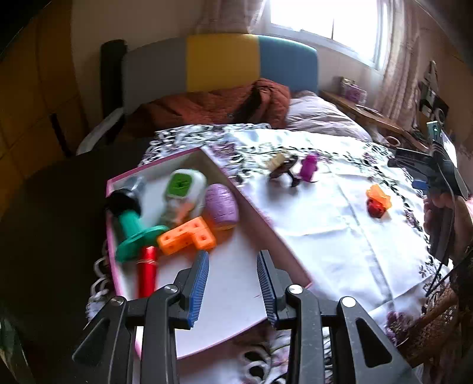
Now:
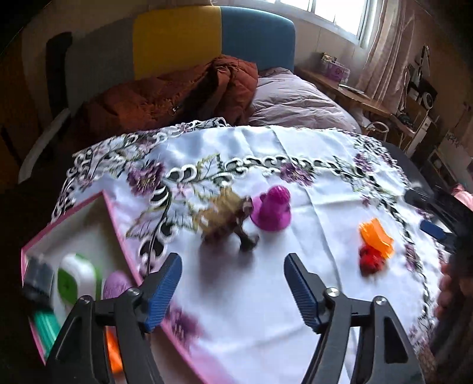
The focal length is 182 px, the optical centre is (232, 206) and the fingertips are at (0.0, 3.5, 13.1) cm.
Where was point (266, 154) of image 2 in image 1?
[301, 145]
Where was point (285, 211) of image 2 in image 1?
[316, 169]
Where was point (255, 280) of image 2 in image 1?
[301, 201]
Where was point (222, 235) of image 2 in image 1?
[279, 175]
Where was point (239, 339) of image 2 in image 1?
[295, 230]
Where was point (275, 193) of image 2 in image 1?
[310, 157]
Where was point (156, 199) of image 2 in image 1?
[234, 159]
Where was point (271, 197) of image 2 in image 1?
[307, 160]
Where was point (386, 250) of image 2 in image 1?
[385, 202]
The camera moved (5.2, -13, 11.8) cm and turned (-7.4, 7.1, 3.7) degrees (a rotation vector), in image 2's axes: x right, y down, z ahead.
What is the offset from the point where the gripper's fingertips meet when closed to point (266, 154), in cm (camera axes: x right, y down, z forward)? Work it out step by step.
Match in image 1: (301, 145)
Lens distortion: too large to triangulate
Depth ≈ 30.0 cm
Right of the camera ≈ 5.8 cm
Down from the camera ≈ -9.0 cm
Offset = (right, down, depth) - fingertips = (5.8, -9.0, 30.0) - (0.0, 3.5, 13.1) = (5.8, -12.5, 16.9) cm
Between the fingers? no
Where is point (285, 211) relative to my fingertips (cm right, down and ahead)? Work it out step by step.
Match in image 1: (316, 169)
Lens distortion: too large to triangulate
Depth ≈ 21.1 cm
Right of the camera ≈ 6.3 cm
Down from the camera ≈ 0.6 cm
Offset = (right, down, depth) - fingertips = (6.3, 0.6, 21.1) - (0.0, 3.5, 13.1) = (6.3, -2.9, 8.0) cm
Between the fingers? no
